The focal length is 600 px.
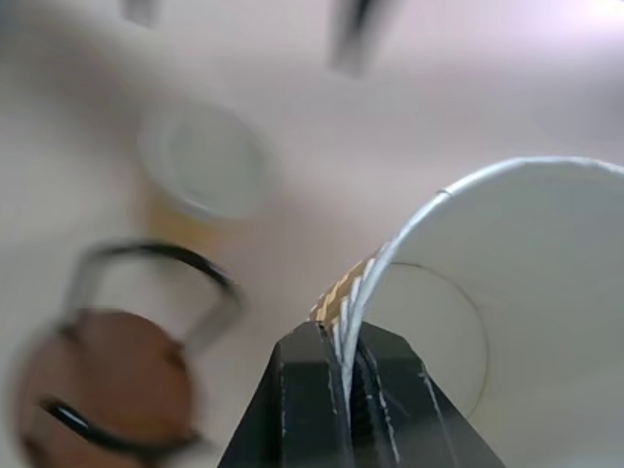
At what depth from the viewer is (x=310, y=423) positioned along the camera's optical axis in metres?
0.064

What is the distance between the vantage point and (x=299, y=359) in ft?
0.242

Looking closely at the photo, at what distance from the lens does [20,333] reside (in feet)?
1.025

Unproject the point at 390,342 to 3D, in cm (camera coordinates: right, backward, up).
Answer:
(1.0, -7.9, -1.4)

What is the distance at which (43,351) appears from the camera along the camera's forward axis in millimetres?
310

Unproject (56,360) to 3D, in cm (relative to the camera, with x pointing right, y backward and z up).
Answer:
(-13.7, -31.0, -6.8)

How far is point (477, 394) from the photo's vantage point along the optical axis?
14.9cm

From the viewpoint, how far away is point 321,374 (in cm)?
7.1

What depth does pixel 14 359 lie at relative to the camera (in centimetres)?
30.5

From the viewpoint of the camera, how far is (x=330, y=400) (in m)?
0.067

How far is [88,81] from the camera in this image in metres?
0.406
